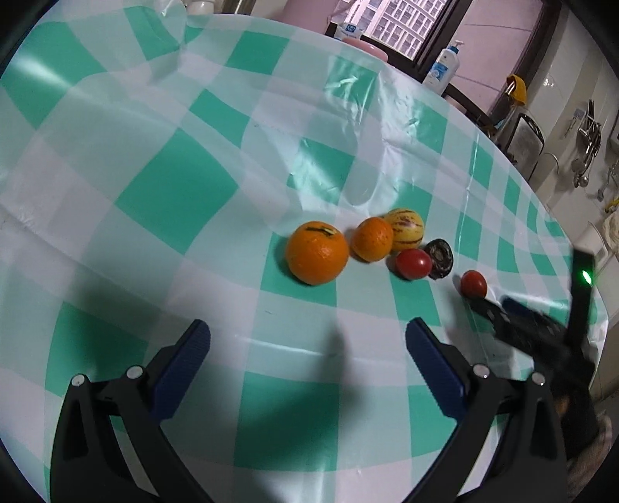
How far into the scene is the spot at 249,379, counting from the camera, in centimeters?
11.3 centimeters, roughly.
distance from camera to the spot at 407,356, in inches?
Close to 6.3 inches.
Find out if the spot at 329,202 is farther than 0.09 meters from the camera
yes
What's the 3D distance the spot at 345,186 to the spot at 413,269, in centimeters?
I get 10.6 centimeters.
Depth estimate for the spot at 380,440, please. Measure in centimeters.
Approximately 10.9 centimeters.
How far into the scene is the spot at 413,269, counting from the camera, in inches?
Roughly 8.0 inches from the viewpoint.
